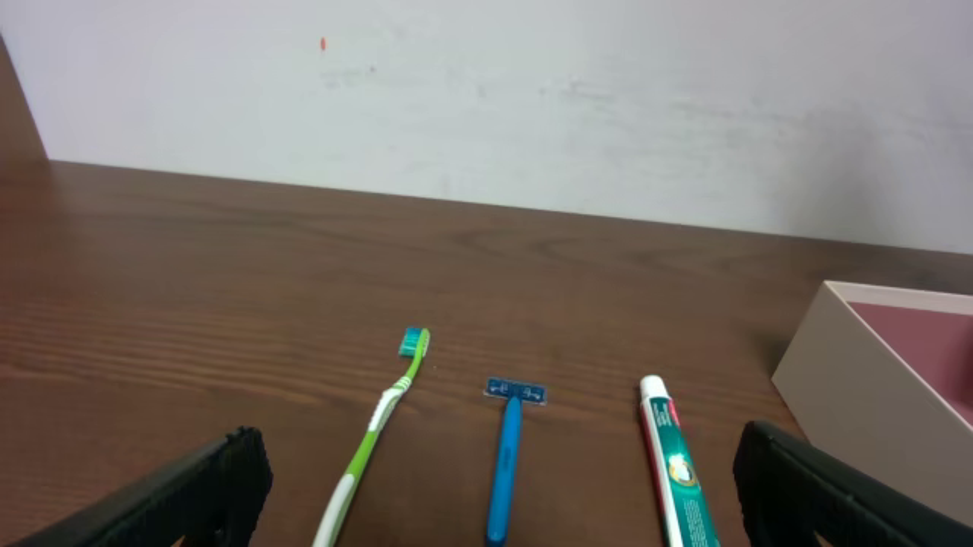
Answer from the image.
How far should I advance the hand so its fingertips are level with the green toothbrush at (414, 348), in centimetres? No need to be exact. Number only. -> 23
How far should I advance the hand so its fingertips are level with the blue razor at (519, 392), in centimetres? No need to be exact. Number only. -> 19
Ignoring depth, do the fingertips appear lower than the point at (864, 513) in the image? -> no
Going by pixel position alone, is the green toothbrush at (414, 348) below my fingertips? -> no
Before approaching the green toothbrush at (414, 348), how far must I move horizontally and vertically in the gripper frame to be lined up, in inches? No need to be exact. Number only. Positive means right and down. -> -2, 5
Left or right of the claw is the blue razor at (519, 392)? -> right
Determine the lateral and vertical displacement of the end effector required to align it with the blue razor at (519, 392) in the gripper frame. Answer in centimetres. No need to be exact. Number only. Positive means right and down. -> 2, 14
